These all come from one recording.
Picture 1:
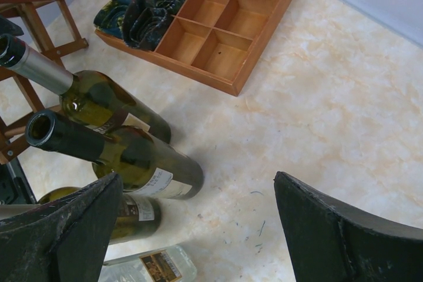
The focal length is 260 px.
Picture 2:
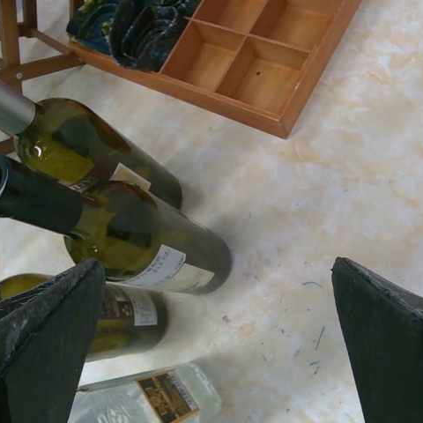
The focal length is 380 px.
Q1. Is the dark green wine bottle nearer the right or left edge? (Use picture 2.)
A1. Left

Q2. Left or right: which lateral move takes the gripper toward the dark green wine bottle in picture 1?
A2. Left

